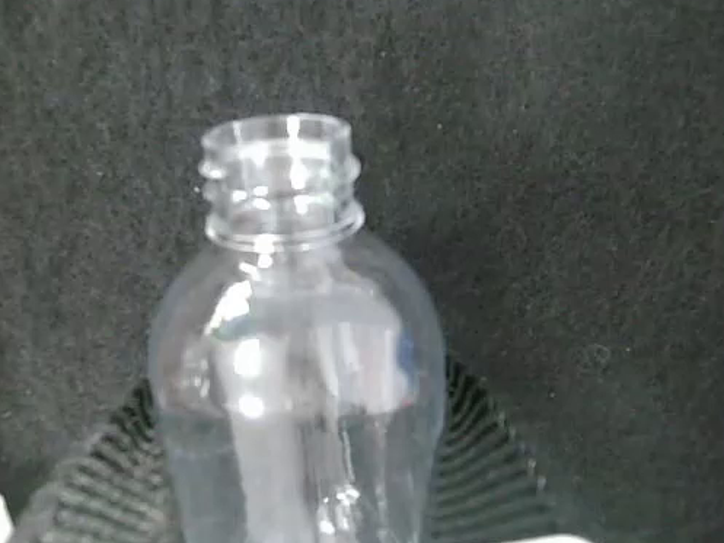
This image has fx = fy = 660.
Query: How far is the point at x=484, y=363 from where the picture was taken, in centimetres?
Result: 13.8 centimetres
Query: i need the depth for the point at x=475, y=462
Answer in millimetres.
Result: 101 millimetres
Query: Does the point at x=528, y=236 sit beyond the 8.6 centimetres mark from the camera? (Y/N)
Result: Y
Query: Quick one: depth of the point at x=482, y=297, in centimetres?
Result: 13.6 centimetres
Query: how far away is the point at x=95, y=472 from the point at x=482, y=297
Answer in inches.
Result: 3.1 inches
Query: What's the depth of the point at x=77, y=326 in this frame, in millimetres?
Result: 132 millimetres
